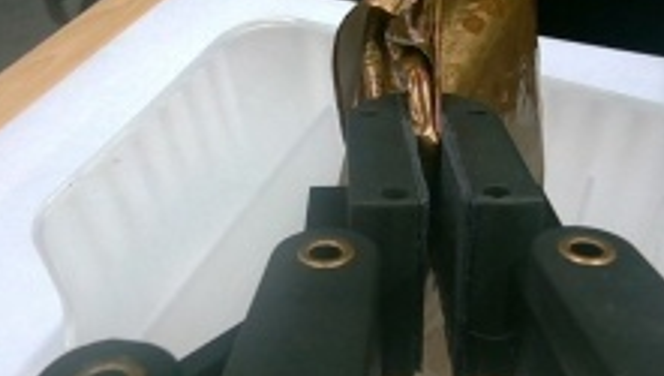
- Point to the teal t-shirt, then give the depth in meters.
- I can't answer that: there isn't a teal t-shirt in the photo.
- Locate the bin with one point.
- (190,157)
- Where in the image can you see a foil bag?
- (467,4)
